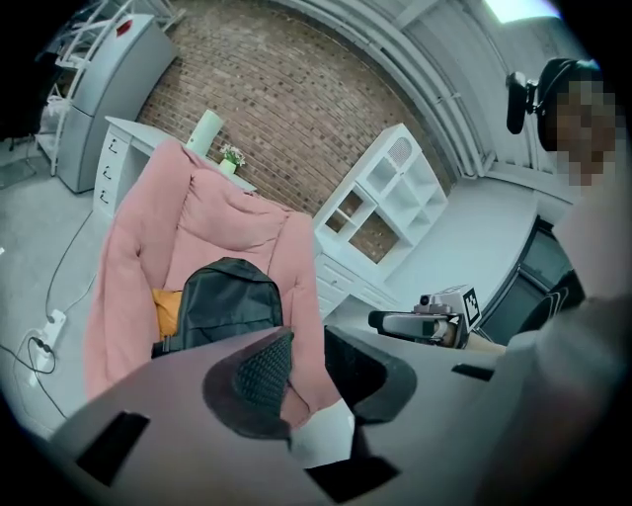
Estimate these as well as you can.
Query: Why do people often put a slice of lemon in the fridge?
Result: A cut lemon is thought to help freshen the smell inside the fridge.
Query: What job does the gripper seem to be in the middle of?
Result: Possibly handling the items on the armchair
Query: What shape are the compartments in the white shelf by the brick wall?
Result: The shelf's compartments are rectangular, like open boxes.
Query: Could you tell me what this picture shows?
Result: A wrist or gripper camera looks at a pink armchair holding a dark backpack and something orange, with white furniture, a brick wall and a person wearing headgear around it.
Query: camera to the spot at pixel (379, 180) distance pls
Use cm.
Result: ~112.9 cm
Query: Going by depth from the camera, is the backpack at (222, 301) the nearer one relative to the spot at pixel (304, 152)? (yes/no)
Result: Yes
Query: Camera-to-spot at pixel (435, 189) range in cm?
Result: ~116.6 cm
Query: Taking depth into account, what's the distance between the backpack at (222, 301) and the spot at pixel (304, 152) in cm?
Result: ~130.3 cm
